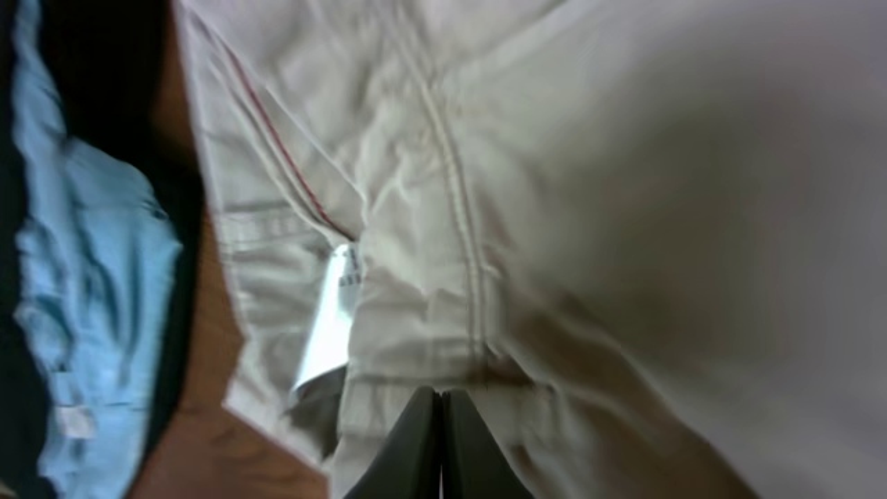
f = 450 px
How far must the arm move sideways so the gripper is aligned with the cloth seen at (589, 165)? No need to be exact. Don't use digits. right by fifty-five millimetres
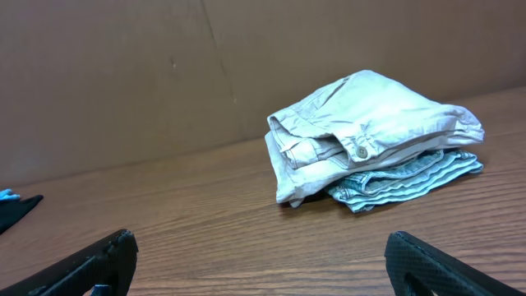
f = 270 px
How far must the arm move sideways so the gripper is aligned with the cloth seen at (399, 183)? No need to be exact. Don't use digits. right by one hundred eighty millimetres
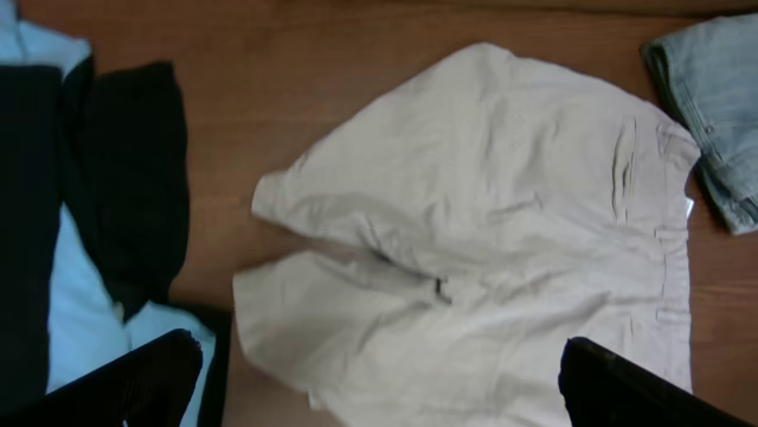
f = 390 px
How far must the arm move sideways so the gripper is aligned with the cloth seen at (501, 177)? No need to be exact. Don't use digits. right by one hundred fifty millimetres
